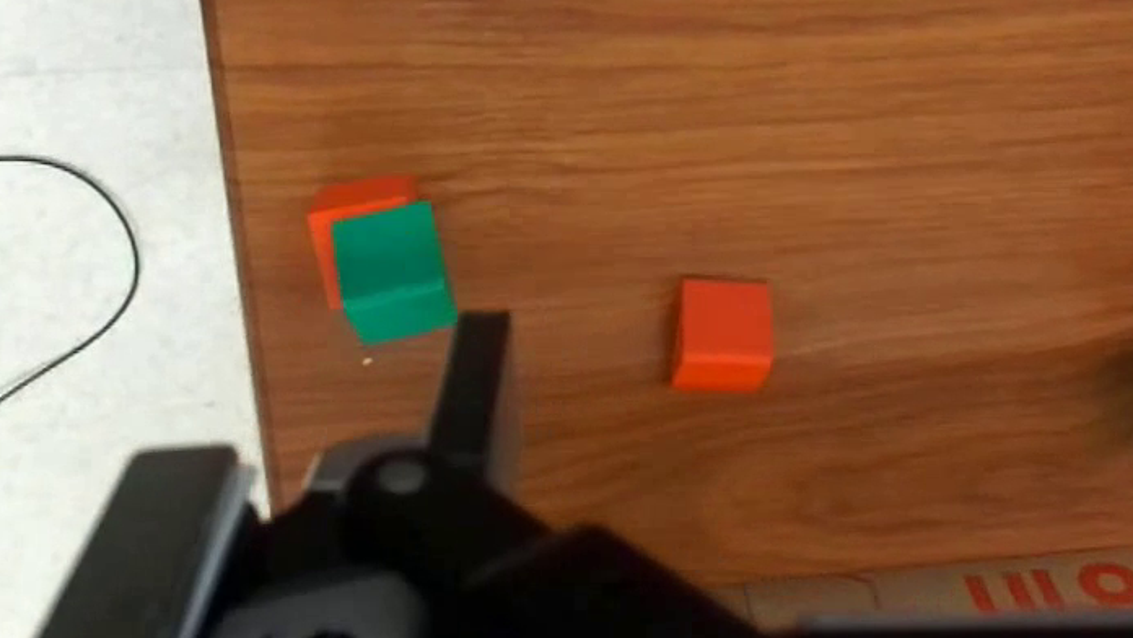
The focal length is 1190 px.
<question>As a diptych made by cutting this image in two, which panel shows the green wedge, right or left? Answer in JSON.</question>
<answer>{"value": "left"}</answer>
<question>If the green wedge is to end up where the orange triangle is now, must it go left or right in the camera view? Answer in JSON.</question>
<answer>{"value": "right"}</answer>
